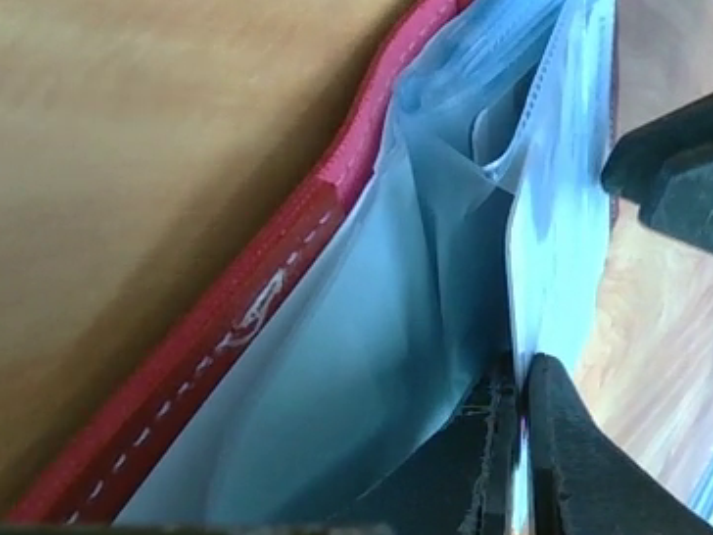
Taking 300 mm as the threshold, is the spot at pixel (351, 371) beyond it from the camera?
nope
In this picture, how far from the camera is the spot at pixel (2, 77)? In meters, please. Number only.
0.073
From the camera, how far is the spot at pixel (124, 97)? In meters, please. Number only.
0.084
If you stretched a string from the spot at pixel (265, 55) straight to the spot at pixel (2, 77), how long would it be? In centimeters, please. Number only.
3.2
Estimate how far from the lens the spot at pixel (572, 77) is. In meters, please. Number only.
0.146
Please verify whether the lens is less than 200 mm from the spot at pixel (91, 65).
yep
